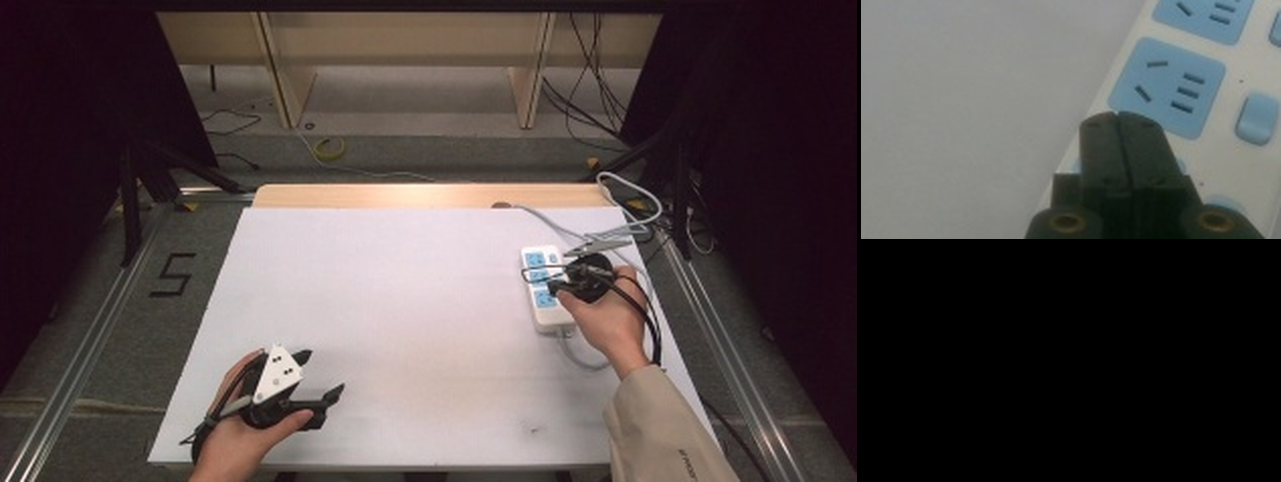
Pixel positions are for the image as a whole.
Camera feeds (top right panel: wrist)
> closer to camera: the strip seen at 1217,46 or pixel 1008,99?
the strip seen at 1217,46
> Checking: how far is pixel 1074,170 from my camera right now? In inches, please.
5.4 inches
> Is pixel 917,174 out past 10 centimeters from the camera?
yes
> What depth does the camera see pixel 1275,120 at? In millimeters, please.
147 millimeters
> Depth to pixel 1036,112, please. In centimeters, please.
19.4 centimeters
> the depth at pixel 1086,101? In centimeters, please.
19.5 centimeters
